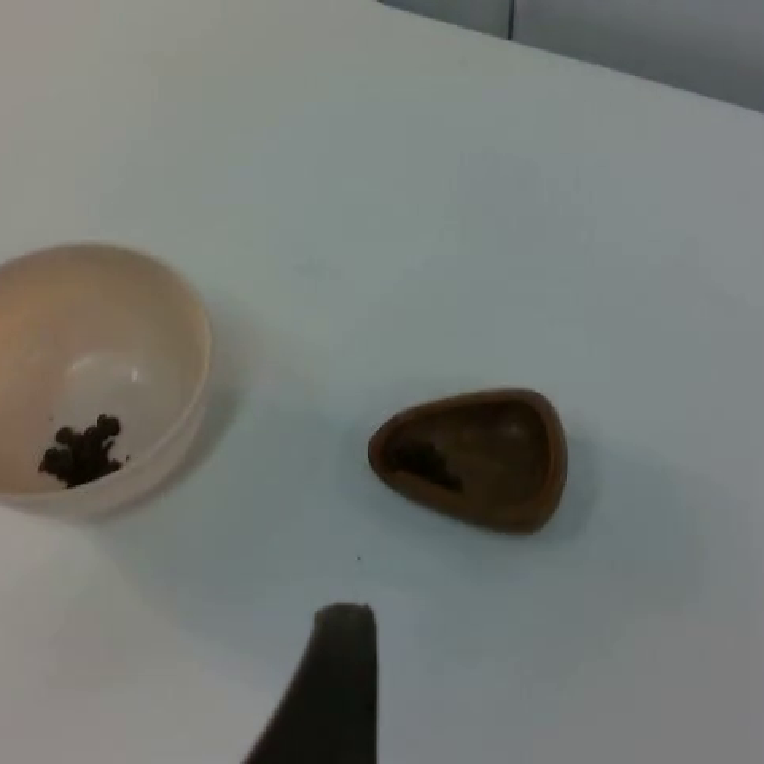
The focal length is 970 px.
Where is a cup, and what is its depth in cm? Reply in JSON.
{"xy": [473, 459], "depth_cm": 48.1}
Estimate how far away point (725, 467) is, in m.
0.47
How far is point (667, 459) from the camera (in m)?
0.48
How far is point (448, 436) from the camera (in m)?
0.48
